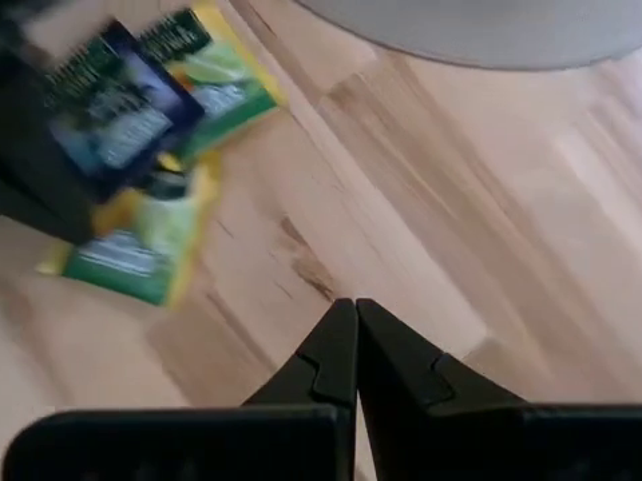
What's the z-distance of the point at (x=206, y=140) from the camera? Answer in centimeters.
~20.3 cm
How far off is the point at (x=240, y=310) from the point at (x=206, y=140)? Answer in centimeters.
~8.0 cm
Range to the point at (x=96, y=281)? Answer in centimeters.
~19.2 cm
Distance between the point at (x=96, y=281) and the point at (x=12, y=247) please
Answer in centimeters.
~4.3 cm
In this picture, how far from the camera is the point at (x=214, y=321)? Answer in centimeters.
~19.5 cm
